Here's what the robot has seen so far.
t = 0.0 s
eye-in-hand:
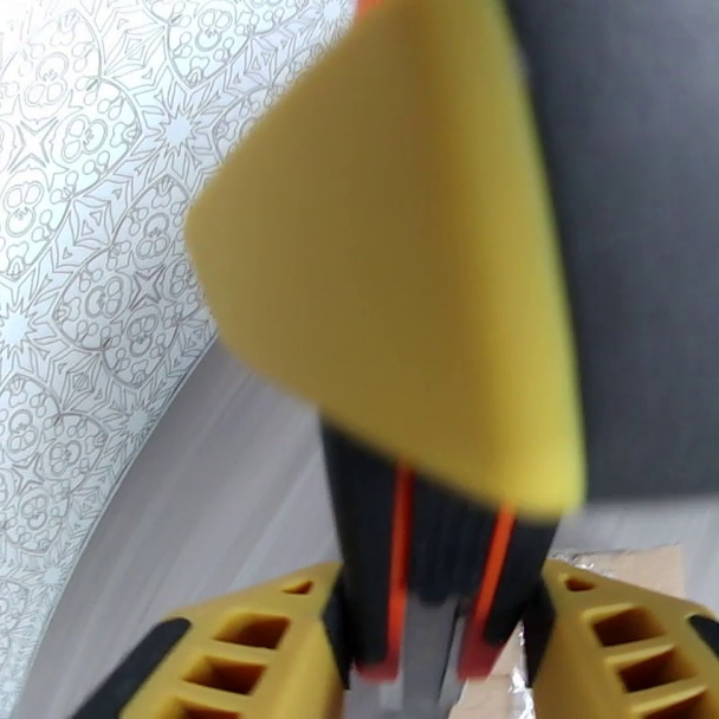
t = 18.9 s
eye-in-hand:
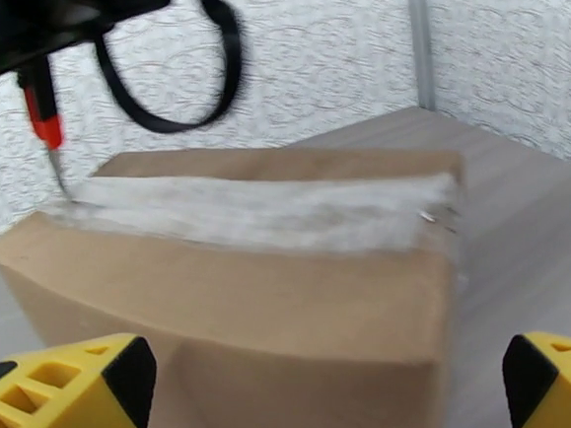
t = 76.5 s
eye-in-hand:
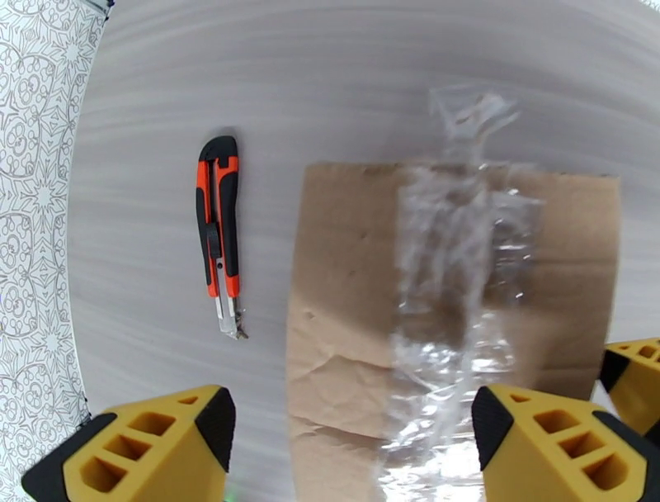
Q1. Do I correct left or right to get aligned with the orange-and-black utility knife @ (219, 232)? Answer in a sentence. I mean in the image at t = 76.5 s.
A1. For the orange-and-black utility knife @ (219, 232), it's left.

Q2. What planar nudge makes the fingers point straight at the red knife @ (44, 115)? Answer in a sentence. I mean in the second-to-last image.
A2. Shift 0.145 meters to the left and 0.025 meters up.

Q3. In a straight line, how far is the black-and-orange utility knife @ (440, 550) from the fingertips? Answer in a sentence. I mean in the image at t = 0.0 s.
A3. I estimate 0.031 meters.

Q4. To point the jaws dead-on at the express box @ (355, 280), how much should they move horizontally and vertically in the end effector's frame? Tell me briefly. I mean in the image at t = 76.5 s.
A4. Roughly 0.002 meters to the right and 0.009 meters up.

